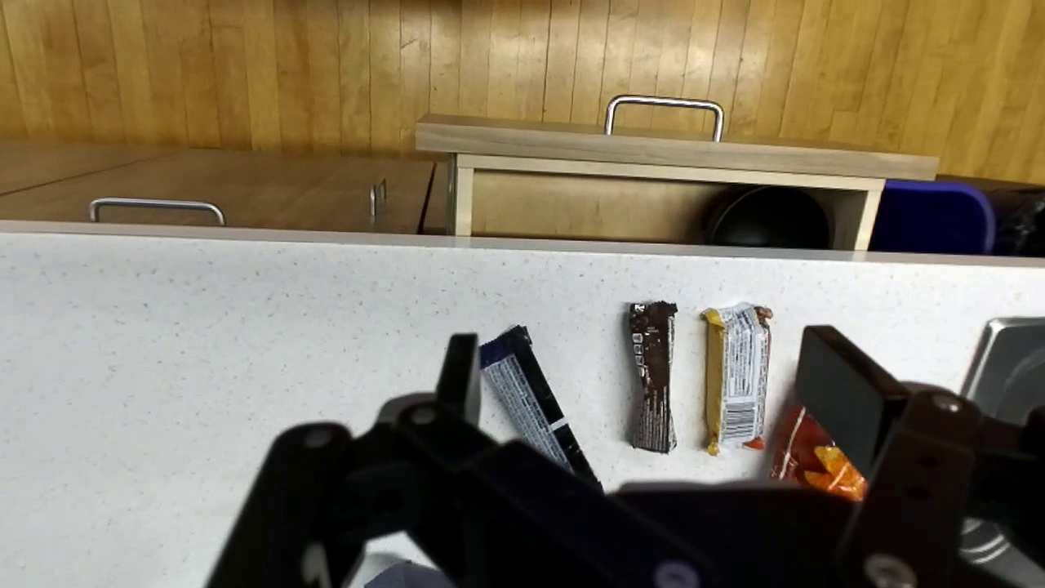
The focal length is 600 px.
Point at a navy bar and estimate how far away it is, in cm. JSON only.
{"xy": [536, 412], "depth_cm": 45.7}
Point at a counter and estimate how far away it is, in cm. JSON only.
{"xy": [203, 367], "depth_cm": 42.5}
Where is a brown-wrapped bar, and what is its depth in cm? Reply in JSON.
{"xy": [654, 376], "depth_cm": 45.9}
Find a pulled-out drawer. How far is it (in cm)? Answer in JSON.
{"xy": [556, 143], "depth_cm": 43.4}
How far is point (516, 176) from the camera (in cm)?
56.3
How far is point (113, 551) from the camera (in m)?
0.463
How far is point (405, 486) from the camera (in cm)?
11.4
